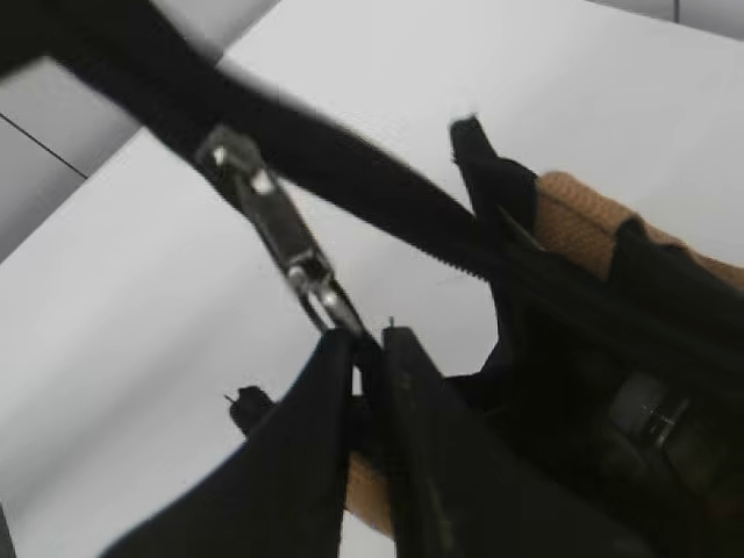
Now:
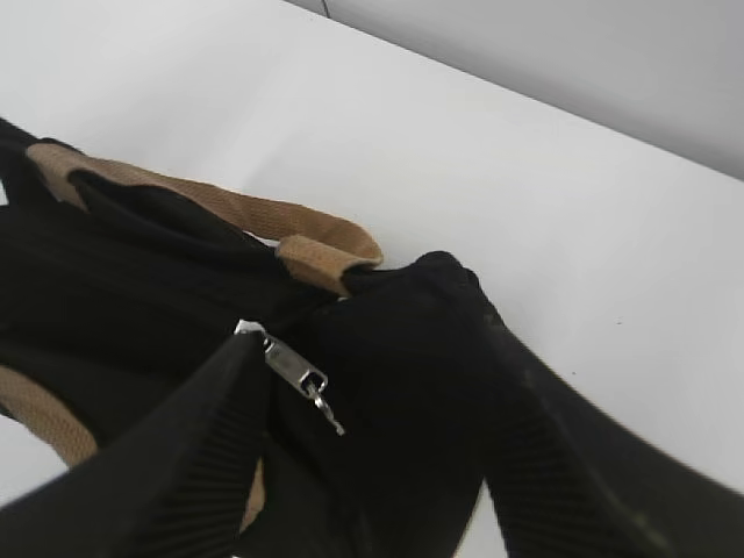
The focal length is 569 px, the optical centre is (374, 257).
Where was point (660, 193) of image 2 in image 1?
out of view
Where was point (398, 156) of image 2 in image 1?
out of view
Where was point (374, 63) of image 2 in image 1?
[728, 75]
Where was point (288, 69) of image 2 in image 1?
[590, 83]
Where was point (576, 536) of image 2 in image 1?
on the gripper
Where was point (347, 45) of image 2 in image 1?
[682, 52]
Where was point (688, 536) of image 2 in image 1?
on the gripper
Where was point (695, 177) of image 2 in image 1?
out of view
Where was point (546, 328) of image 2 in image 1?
out of view
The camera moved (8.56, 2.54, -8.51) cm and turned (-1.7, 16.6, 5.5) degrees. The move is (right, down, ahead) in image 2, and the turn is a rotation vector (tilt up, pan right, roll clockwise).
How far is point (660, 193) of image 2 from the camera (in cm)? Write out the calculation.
In image 1: out of view, so can't triangulate
Depth by eye ~ 34.3 cm
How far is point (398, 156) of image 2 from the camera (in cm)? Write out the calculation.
In image 1: out of view, so can't triangulate
Depth by eye ~ 40.9 cm
